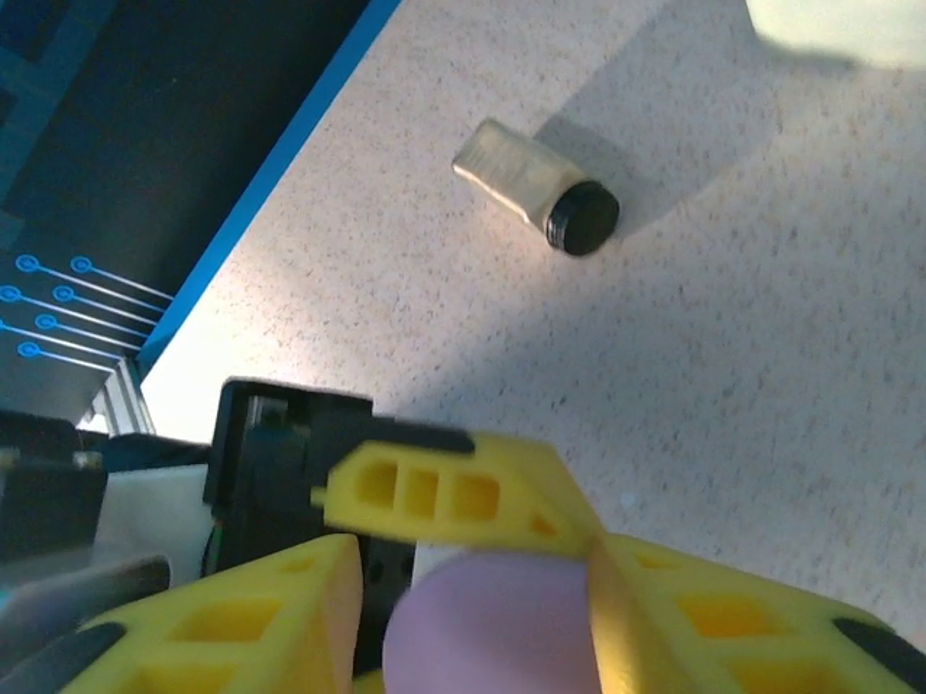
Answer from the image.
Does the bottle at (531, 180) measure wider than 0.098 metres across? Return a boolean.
false

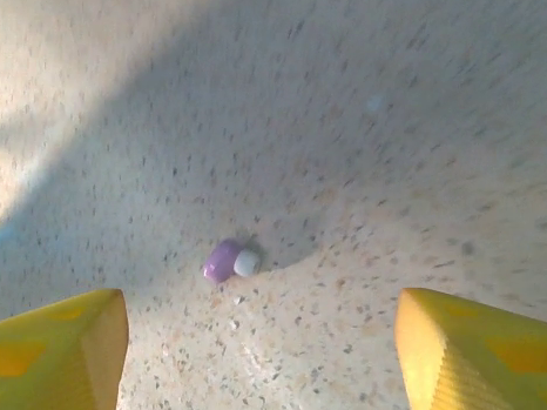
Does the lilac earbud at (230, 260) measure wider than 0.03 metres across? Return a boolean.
false

